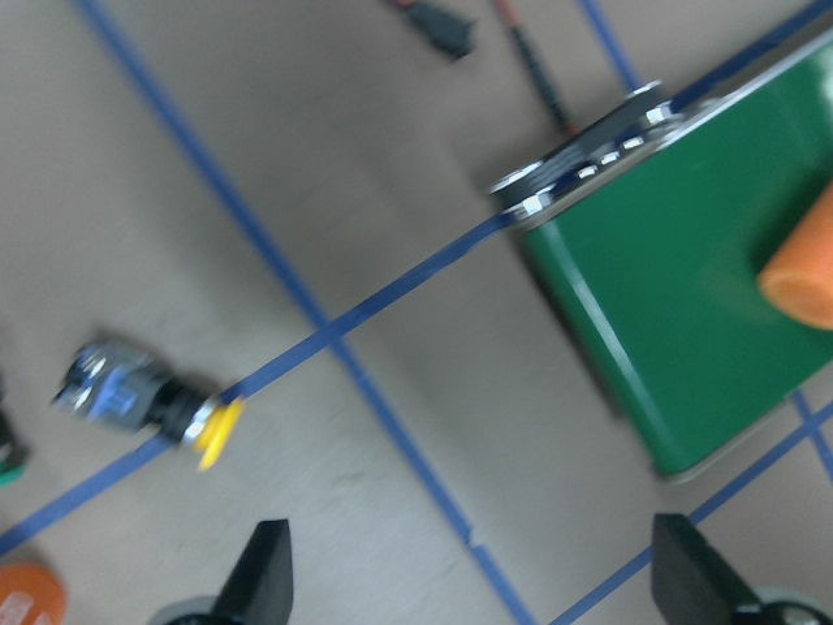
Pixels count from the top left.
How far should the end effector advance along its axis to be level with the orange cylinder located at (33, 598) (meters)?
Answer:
0.126 metres
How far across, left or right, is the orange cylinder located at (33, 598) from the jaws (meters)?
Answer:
0.205 metres to the left
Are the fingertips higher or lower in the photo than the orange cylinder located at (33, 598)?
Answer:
higher
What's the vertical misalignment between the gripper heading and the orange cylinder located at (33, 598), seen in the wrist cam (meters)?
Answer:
0.098 metres down
